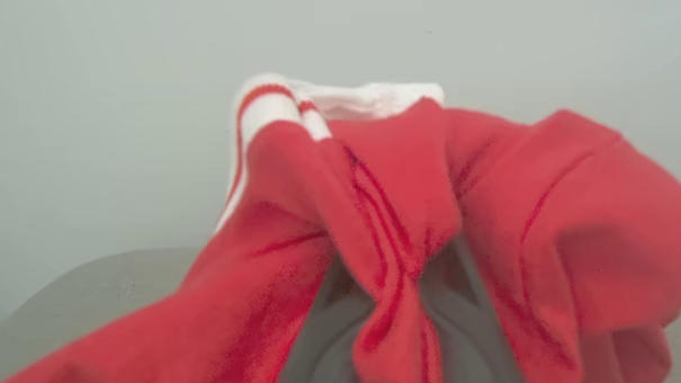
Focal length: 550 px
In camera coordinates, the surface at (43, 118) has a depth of 654mm.
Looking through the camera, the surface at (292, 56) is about 558mm away.
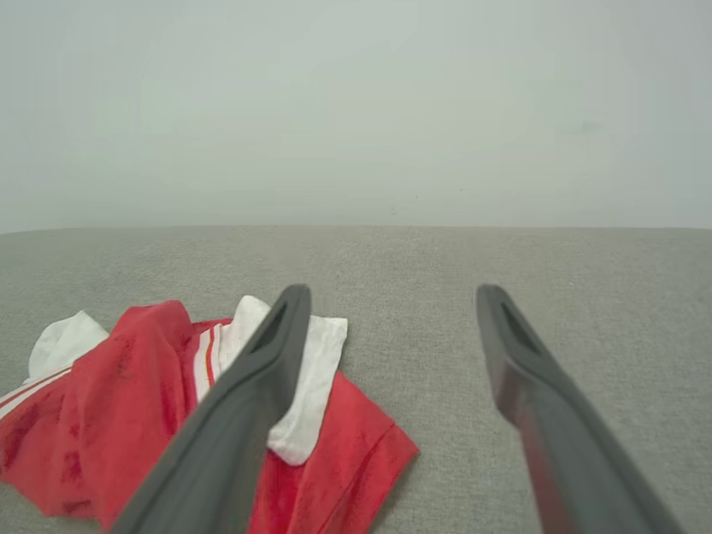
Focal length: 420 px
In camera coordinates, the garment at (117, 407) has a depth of 227mm.
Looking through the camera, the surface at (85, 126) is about 696mm away.
